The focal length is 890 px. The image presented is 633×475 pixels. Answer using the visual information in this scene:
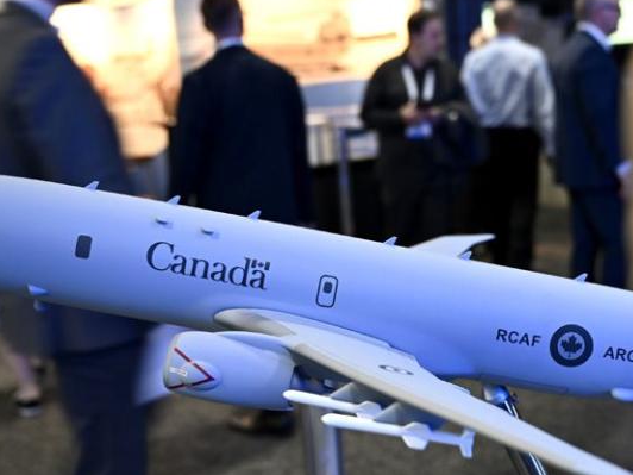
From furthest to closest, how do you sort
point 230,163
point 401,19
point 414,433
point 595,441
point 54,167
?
point 401,19 → point 595,441 → point 230,163 → point 54,167 → point 414,433

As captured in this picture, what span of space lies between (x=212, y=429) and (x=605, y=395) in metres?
2.95

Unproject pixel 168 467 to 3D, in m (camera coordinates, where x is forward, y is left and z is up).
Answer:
(3.62, 0.60, -0.94)

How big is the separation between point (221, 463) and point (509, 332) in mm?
2615

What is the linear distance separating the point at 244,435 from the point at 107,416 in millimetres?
1827

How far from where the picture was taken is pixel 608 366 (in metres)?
1.20

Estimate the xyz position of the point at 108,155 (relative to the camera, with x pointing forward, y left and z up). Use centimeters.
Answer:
(164, 37, 15)

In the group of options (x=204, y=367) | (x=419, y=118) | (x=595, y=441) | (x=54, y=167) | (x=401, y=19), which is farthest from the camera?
(x=401, y=19)

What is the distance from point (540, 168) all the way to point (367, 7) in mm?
2684

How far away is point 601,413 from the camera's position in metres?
3.81

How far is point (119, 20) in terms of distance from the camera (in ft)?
24.4

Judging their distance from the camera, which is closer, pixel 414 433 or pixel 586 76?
pixel 414 433

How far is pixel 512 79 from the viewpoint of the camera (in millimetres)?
5108

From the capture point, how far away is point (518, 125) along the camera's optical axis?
198 inches

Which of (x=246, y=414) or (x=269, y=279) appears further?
(x=246, y=414)

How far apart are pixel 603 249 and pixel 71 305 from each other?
171cm

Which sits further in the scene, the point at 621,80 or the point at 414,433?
the point at 621,80

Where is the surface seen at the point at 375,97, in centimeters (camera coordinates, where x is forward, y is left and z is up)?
(457, -30, 72)

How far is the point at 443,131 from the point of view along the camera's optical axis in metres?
4.38

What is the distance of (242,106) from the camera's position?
2.89 m

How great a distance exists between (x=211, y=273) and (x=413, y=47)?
346 cm

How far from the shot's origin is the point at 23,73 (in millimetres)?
1633

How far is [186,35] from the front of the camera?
272 inches
